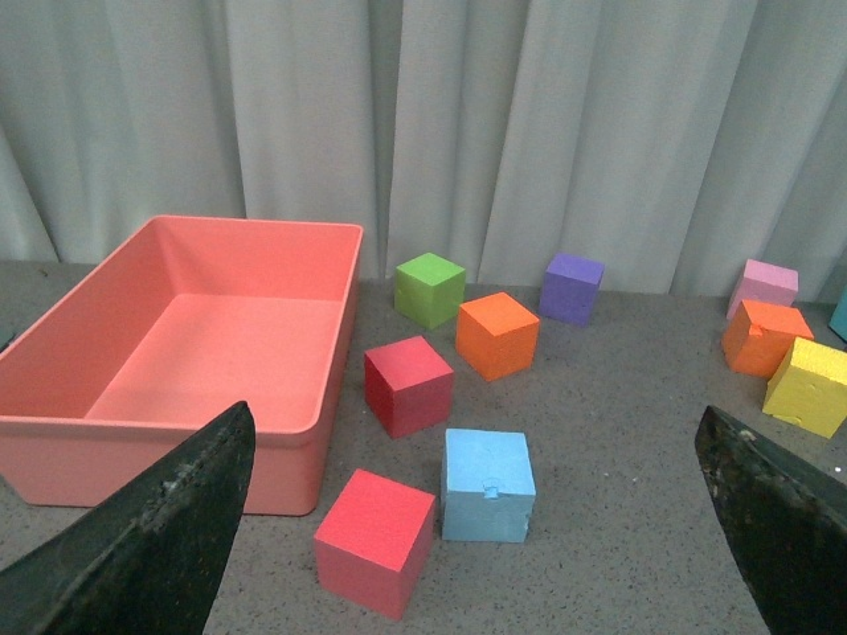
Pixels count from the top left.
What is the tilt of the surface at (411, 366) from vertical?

89 deg.

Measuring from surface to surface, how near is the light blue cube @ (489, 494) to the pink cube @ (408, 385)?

6 centimeters.

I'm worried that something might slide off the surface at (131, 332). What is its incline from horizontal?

87 deg.

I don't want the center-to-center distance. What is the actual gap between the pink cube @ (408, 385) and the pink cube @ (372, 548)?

9 centimeters.

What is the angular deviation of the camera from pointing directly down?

57 deg.

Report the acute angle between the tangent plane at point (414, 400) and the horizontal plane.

89 deg.

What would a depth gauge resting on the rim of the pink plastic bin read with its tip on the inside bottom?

10 centimeters.

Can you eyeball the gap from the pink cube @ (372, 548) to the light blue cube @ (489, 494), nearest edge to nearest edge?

1 centimeter.

